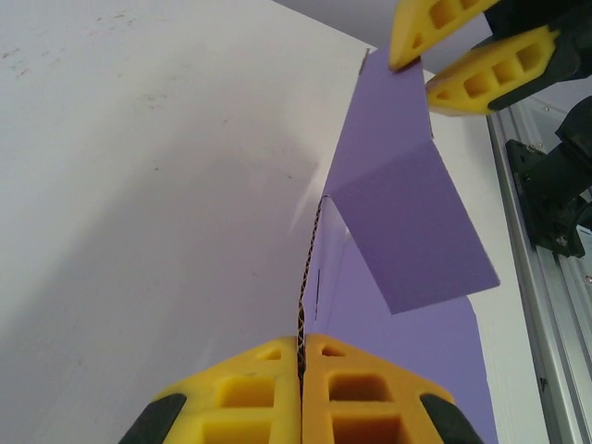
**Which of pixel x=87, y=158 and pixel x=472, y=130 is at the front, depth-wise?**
That's pixel x=87, y=158.

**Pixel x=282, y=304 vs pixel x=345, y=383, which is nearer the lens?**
Pixel x=345, y=383 is nearer the lens.

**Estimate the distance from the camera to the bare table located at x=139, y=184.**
0.307m from the camera.

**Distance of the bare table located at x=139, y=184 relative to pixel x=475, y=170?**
approx 0.415m

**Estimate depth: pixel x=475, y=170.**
Looks like 0.481m.

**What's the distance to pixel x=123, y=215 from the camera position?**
It's about 0.286m away.

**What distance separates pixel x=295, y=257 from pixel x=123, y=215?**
About 0.144m, straight-line.

